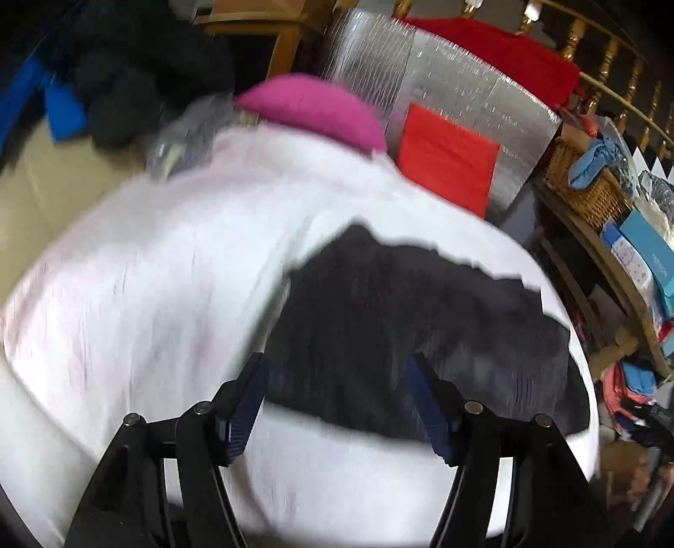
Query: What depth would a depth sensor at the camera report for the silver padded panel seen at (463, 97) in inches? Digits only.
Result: 27.5
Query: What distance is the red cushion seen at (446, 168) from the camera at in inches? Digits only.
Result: 30.7
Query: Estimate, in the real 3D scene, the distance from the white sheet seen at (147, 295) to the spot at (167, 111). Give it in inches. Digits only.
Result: 15.7
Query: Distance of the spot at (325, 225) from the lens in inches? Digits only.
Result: 18.4
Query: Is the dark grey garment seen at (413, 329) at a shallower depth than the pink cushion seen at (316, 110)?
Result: yes
